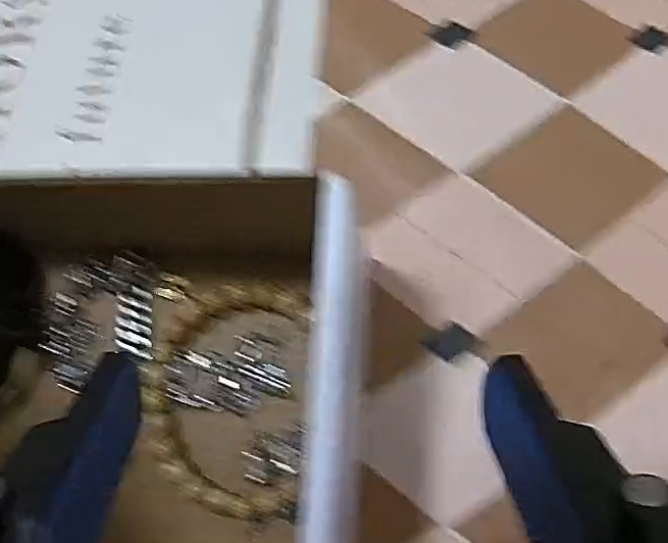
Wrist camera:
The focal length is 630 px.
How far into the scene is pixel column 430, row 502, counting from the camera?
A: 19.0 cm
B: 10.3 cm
A
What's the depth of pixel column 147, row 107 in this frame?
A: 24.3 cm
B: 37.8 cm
A
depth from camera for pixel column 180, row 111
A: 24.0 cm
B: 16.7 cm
A
